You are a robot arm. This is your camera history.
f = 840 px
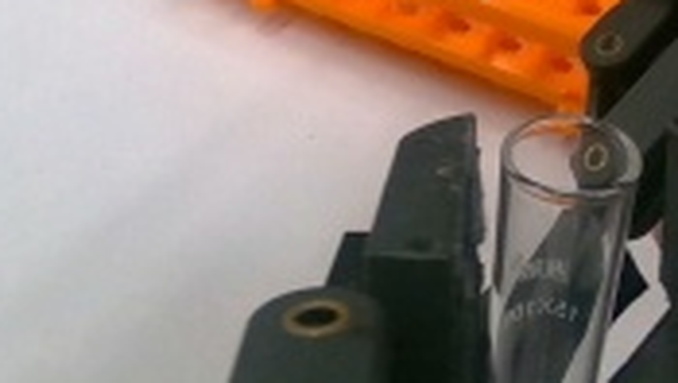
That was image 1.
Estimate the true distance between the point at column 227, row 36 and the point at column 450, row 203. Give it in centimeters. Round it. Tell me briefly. Estimated: 28 cm.
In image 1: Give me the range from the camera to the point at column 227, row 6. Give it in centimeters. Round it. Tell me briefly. Close to 37 cm.
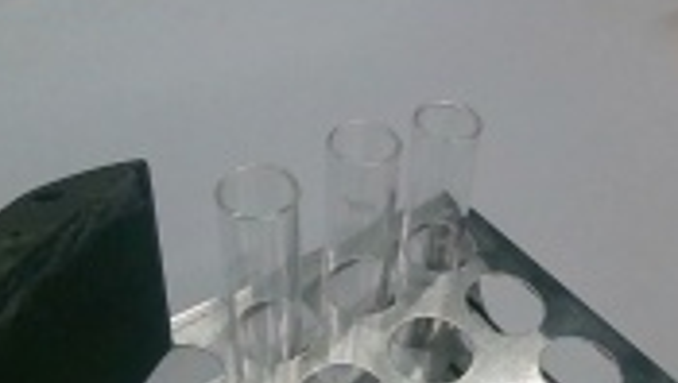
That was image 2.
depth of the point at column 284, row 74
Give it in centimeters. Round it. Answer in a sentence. It's roughly 38 cm from the lens.
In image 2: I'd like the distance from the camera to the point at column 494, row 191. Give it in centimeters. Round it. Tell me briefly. Approximately 33 cm.
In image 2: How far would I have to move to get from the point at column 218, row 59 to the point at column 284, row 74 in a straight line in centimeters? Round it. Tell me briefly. Looks like 3 cm.
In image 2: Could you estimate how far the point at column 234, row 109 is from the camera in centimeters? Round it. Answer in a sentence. That's 35 cm.
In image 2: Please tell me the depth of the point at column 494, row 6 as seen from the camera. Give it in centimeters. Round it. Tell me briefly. Roughly 44 cm from the viewpoint.
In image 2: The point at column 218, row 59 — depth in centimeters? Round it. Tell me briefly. Looks like 38 cm.
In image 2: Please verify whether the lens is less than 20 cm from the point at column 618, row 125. no
